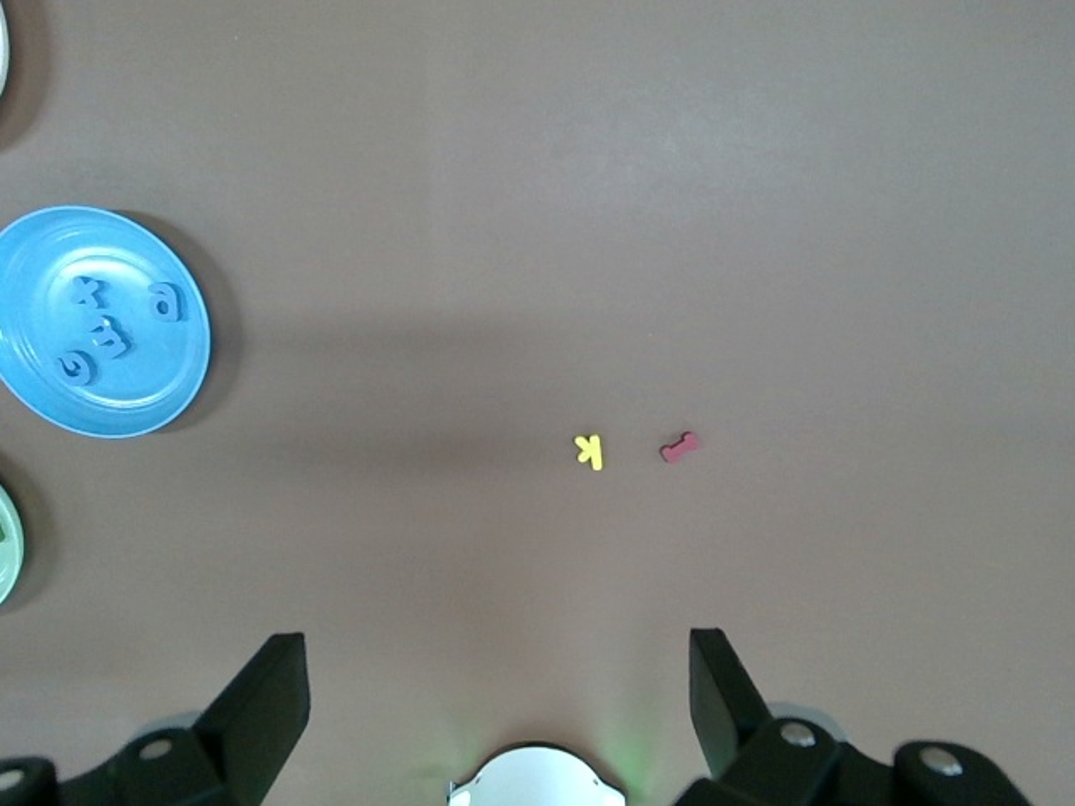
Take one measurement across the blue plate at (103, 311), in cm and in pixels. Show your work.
True span ≈ 19.6 cm
Edges: (104, 212), (104, 437)
Span in the image = 437 - 212 = 225 px
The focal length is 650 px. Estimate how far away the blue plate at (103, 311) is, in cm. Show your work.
Depth = focal length * true span / span in the image = 650 * 19.6 / 225 = 56.6 cm
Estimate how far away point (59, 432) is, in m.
0.601
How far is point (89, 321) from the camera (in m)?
0.561
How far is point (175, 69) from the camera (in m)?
0.517
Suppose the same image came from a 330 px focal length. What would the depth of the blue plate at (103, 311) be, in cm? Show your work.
Depth = focal length * true span / span in the image = 330 * 19.6 / 225 = 28.7 cm
